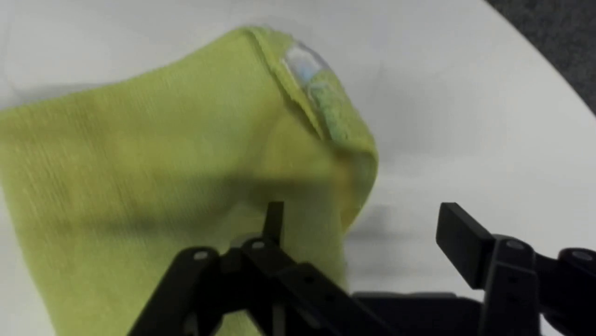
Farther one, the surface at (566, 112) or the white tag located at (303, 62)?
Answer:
surface at (566, 112)
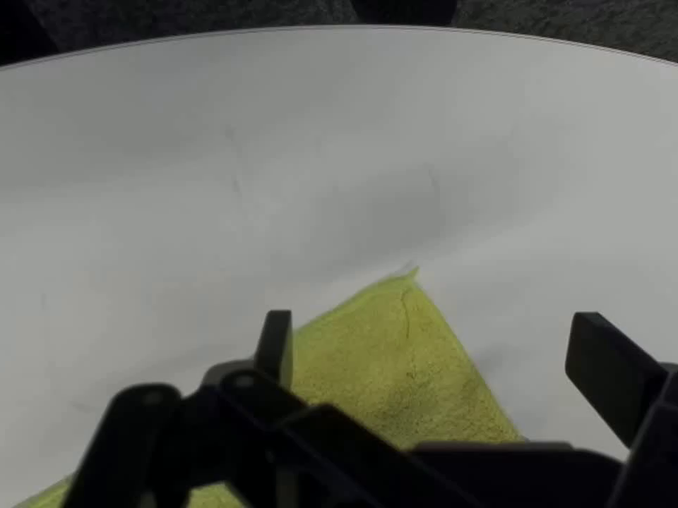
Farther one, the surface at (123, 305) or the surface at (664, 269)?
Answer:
surface at (664, 269)
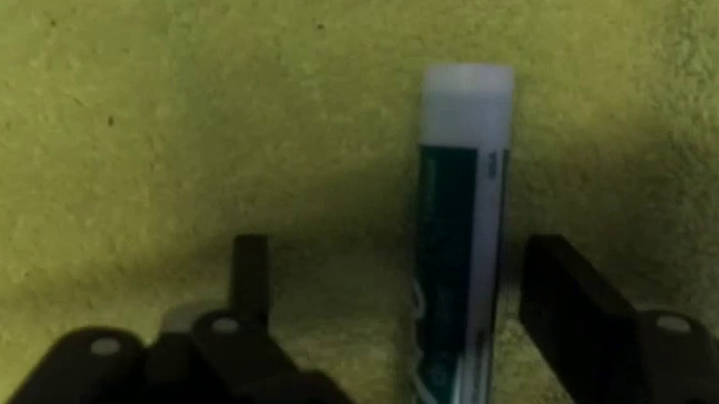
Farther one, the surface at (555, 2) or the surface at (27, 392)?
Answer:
surface at (555, 2)
